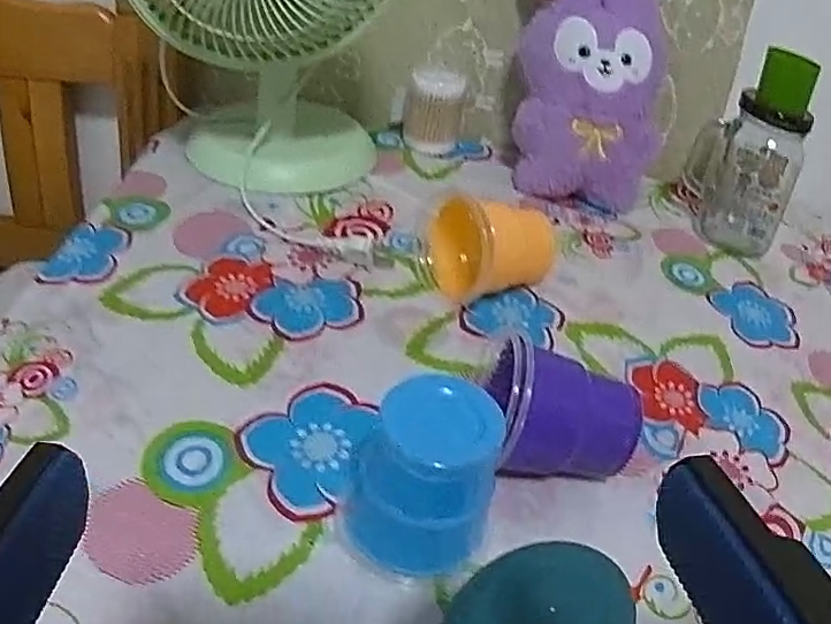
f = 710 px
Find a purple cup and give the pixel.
[563, 409]
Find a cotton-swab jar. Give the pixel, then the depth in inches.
[433, 109], 26.3 inches
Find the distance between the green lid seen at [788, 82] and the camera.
20.4 inches
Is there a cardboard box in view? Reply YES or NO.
NO
